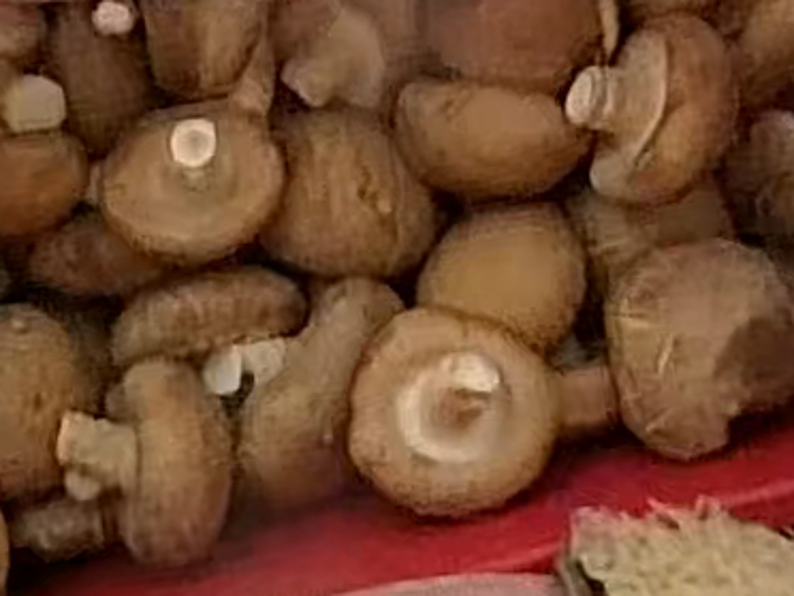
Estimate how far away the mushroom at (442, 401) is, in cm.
33.5
